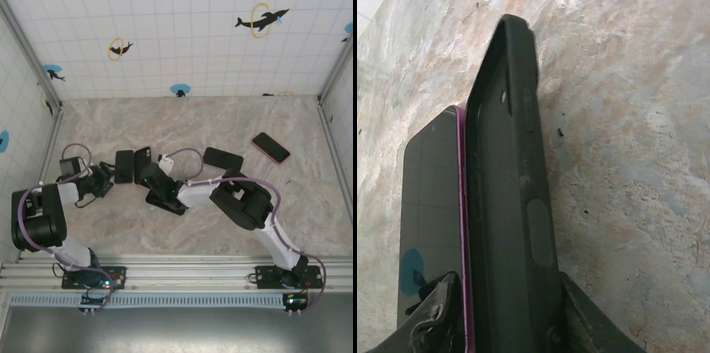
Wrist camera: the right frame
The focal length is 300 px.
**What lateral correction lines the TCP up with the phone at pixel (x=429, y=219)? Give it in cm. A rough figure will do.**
left 4 centimeters

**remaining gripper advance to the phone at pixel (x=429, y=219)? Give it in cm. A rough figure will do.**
approximately 8 centimeters

